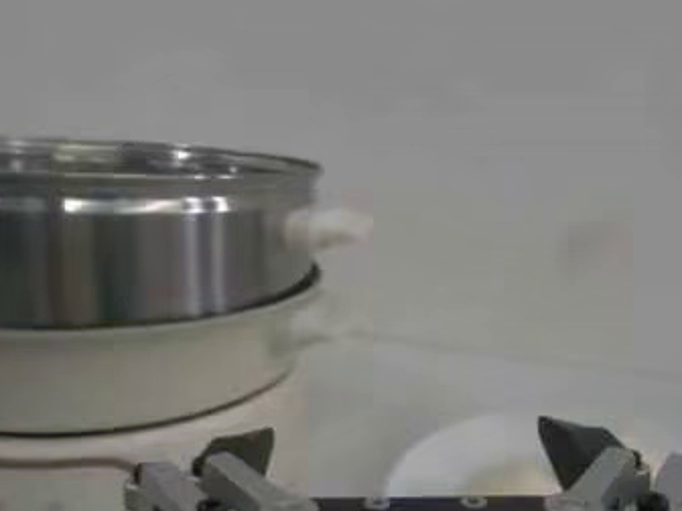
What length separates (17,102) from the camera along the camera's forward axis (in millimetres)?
817

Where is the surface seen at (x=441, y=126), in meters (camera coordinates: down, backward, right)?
(-0.136, -0.711, 0.107)

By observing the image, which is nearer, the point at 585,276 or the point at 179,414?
the point at 179,414

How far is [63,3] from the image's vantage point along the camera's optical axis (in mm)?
788

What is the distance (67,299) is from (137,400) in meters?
0.060

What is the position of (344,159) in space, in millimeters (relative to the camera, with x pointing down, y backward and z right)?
(-105, -740, 4)

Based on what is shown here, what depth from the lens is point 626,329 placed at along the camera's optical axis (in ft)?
2.304

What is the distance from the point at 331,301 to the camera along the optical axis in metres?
0.766

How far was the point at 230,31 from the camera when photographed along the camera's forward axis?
753 millimetres

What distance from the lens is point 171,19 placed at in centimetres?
76.5

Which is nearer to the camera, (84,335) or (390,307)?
(84,335)

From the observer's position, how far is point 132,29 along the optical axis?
776mm

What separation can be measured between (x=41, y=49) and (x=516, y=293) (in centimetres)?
61.2

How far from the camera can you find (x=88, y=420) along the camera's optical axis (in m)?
0.319

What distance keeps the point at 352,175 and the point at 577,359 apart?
321 millimetres

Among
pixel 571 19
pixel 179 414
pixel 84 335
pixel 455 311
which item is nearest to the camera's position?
pixel 84 335

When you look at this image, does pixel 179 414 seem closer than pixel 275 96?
Yes

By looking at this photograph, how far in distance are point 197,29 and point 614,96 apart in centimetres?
45.3

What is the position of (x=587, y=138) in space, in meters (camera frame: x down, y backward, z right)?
(-0.120, -0.681, 0.255)

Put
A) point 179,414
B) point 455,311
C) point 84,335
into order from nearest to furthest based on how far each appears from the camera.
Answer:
1. point 84,335
2. point 179,414
3. point 455,311

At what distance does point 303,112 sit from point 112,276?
0.478 meters

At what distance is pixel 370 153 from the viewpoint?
2.402ft

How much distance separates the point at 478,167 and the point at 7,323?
1.700 ft
